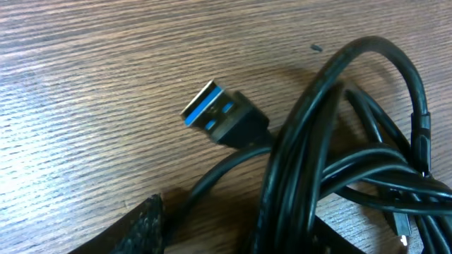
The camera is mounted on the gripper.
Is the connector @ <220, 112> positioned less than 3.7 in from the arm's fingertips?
yep
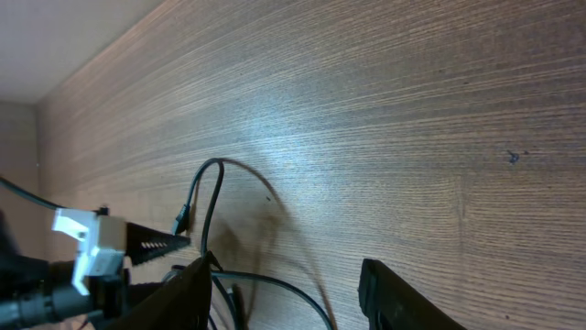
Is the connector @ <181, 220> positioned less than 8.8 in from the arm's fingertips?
nope
